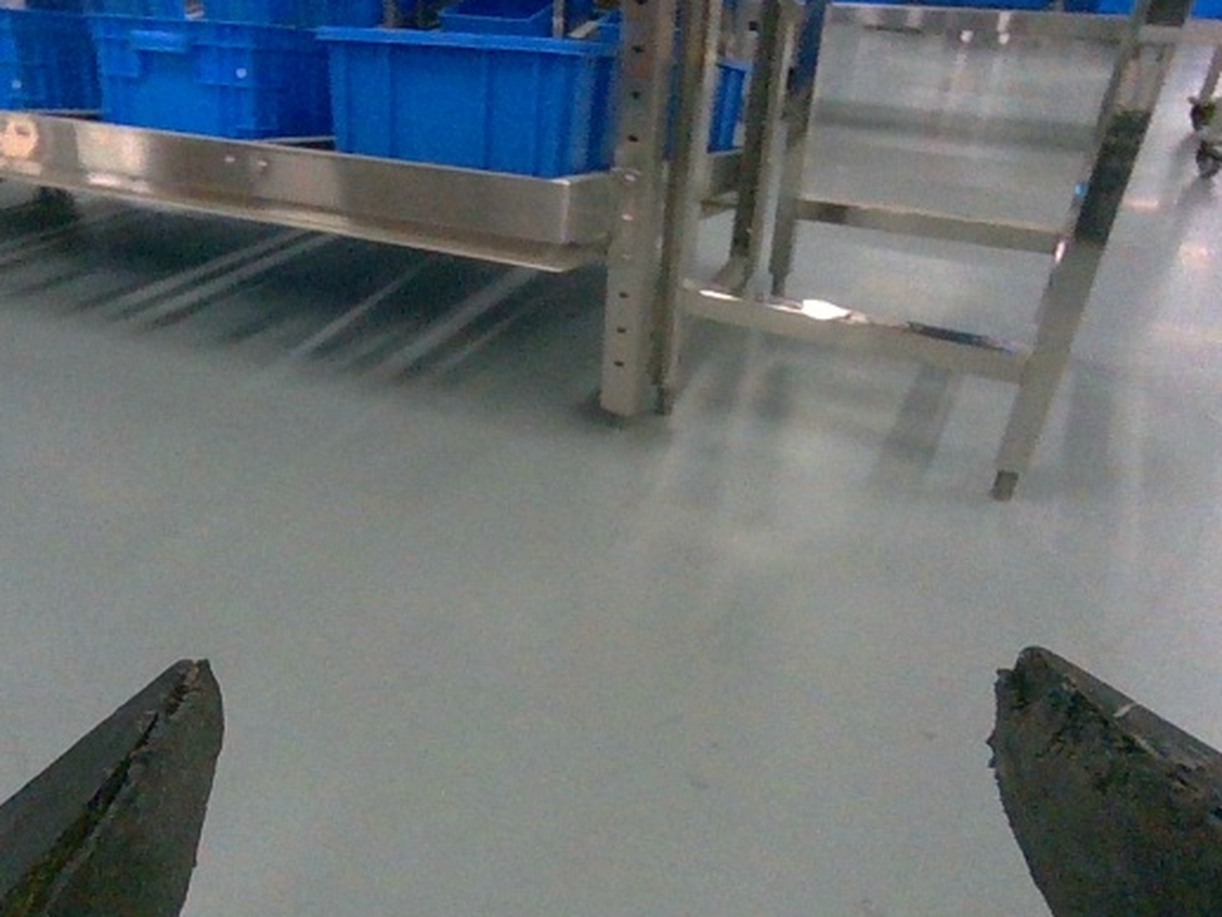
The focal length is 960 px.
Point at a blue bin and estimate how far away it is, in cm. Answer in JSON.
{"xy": [502, 105], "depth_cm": 111.3}
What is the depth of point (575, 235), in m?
1.14
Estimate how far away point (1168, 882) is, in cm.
7.6
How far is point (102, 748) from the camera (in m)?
0.08
